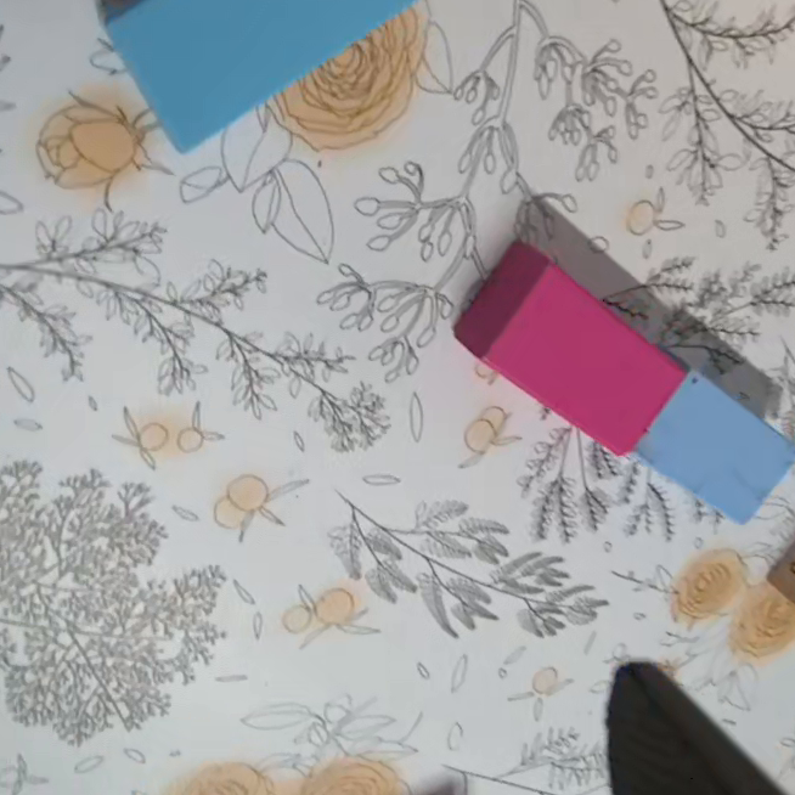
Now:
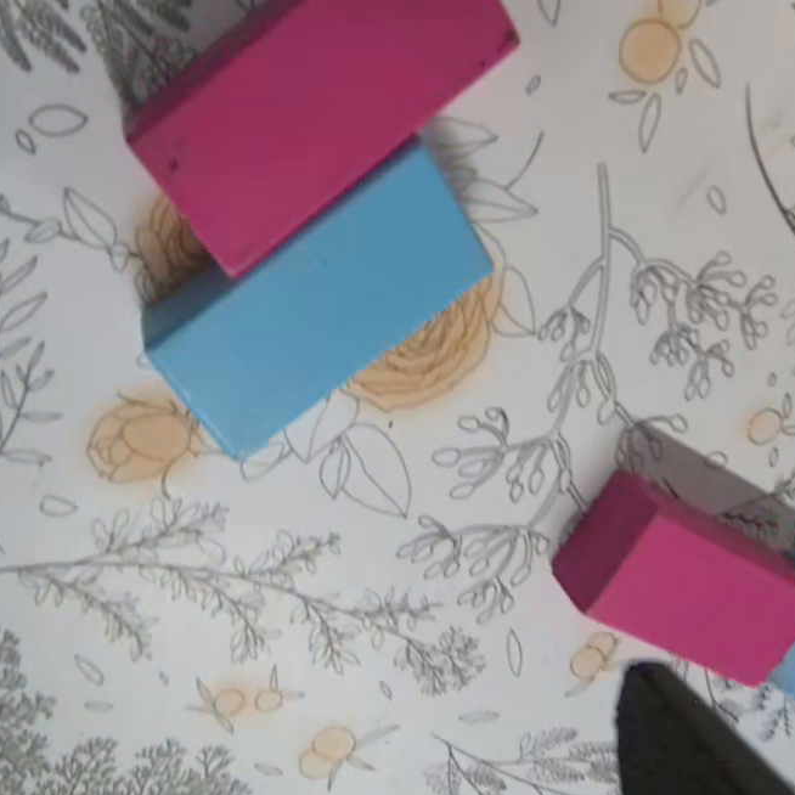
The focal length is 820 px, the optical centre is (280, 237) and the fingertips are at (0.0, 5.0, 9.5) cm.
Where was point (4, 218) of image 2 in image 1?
out of view
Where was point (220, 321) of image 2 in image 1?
out of view
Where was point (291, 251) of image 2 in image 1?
out of view
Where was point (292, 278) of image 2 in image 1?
out of view
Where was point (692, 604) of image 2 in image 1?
[573, 368]
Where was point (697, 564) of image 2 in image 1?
[578, 326]
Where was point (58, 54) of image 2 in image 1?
out of view
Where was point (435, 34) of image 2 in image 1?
out of view
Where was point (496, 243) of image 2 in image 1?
out of view
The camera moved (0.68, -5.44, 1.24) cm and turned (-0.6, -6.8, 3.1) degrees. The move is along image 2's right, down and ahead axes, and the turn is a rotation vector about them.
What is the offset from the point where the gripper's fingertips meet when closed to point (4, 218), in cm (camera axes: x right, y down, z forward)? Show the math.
Match in image 1: out of view, so can't triangulate
Estimated depth ≈ 13.9 cm
Right of the camera = (x − centre x) × depth ÷ focal length = (4 − 280) × 13.9 ÷ 820 = -4.7 cm
Down from the camera = (y − centre y) × depth ÷ focal length = (218 − 237) × 13.9 ÷ 820 = -0.3 cm
Offset = (right, down, depth) − fingertips = (-4.7, -0.3, 13.9) − (0.0, 5.0, 9.5) = (-4.7, -5.3, 4.4) cm
Would the fingertips close on that exact spot? no
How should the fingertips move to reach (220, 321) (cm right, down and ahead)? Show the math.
Match in image 1: out of view, so can't triangulate
Estimated depth ≈ 13.8 cm
Right of the camera = (x − centre x) × depth ÷ focal length = (220 − 280) × 13.8 ÷ 820 = -1.0 cm
Down from the camera = (y − centre y) × depth ÷ focal length = (321 − 237) × 13.8 ÷ 820 = 1.4 cm
Offset = (right, down, depth) − fingertips = (-1.0, 1.4, 13.8) − (0.0, 5.0, 9.5) = (-1.0, -3.6, 4.3) cm
Would the fingertips close on that exact spot? no
